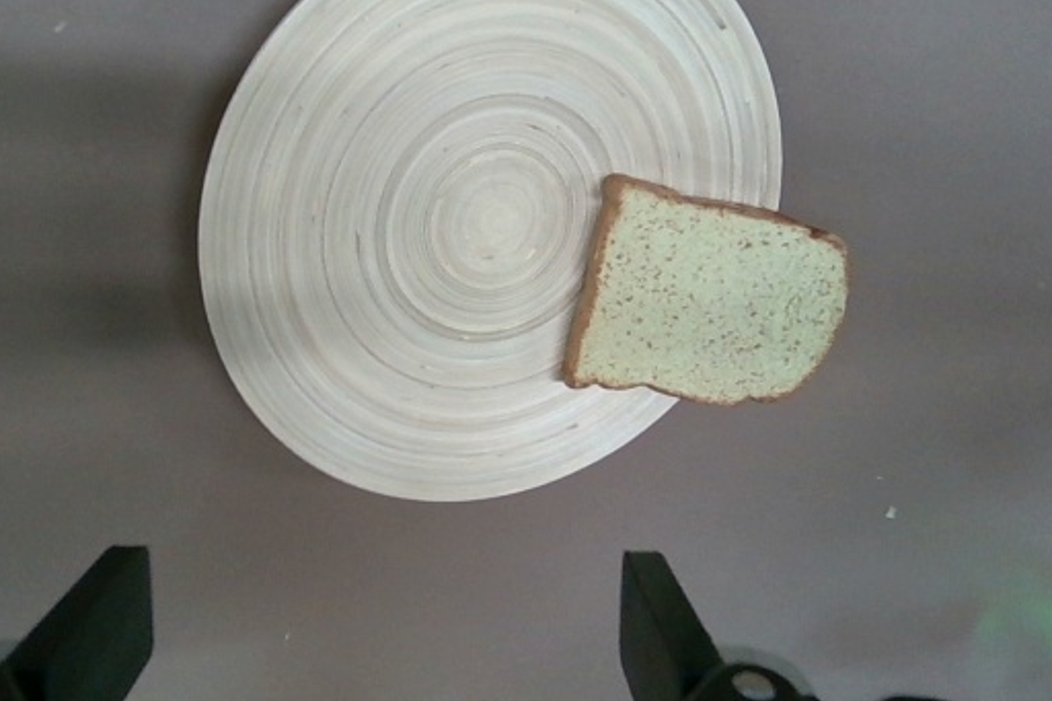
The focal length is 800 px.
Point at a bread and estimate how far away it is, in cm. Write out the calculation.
Pixel: (709, 299)
Edge pixels: (586, 278), (835, 333)
Size in the image = √((835 - 586)² + (333 - 278)²) = 255 px
Physical size ≈ 14.1 cm
Distance from the camera = focal length × physical size / size in the image = 800 × 14.1 / 255 = 44.2 cm
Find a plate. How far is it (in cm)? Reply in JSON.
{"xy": [422, 134], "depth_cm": 37.0}
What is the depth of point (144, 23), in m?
0.325
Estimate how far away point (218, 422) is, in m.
0.404
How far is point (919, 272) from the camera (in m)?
0.540
